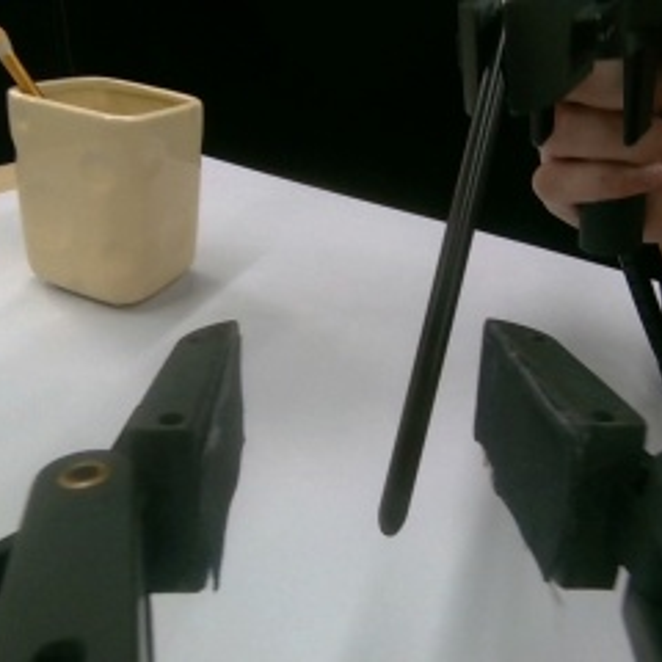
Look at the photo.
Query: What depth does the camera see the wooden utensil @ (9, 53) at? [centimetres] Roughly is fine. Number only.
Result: 30
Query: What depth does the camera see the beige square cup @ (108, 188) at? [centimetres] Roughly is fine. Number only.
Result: 30
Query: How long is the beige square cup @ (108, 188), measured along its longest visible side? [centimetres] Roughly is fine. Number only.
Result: 14
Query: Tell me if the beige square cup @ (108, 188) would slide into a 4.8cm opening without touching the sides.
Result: nope
